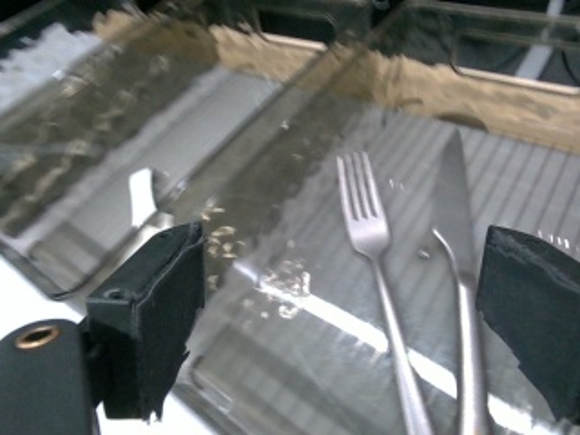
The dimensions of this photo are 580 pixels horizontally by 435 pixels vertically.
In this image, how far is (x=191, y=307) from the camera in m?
0.087

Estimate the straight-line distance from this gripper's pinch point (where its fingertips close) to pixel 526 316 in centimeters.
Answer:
5.1

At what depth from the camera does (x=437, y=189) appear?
248 millimetres

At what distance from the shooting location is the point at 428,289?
209 millimetres

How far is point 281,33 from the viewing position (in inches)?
13.34

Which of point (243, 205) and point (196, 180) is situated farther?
point (243, 205)

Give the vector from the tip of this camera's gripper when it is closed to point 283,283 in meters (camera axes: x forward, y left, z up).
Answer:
(0.118, 0.016, -0.032)

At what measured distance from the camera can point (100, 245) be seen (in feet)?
0.922

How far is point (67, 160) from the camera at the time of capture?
0.313 m

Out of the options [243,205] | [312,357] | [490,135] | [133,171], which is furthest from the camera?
[133,171]

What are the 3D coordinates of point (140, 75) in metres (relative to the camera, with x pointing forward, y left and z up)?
(0.335, 0.126, 0.120)

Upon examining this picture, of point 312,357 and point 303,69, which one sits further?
point 303,69

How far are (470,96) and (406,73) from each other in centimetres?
5.0

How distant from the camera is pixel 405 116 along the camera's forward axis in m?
0.296

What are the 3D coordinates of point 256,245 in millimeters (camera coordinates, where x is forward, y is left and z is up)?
(247, 21, -18)

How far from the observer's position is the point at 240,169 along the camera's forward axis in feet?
0.701

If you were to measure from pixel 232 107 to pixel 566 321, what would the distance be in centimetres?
32.3

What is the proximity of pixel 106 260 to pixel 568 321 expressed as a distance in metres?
0.162

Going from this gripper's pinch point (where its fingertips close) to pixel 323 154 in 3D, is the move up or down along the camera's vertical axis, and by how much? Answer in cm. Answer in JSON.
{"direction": "up", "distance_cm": 5.0}

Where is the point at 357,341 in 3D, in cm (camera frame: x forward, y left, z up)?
(20.0, -3.5, -6.3)

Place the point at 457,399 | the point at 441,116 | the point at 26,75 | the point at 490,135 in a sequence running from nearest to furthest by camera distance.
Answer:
the point at 457,399, the point at 490,135, the point at 441,116, the point at 26,75

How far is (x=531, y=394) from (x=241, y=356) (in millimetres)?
138

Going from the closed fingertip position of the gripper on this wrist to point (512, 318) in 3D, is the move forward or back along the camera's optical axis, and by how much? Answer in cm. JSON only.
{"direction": "back", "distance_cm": 3.0}

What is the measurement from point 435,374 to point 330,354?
51mm

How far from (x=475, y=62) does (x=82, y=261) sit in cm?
30.0

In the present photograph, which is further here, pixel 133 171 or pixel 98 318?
pixel 133 171

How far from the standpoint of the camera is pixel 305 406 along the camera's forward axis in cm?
18.8
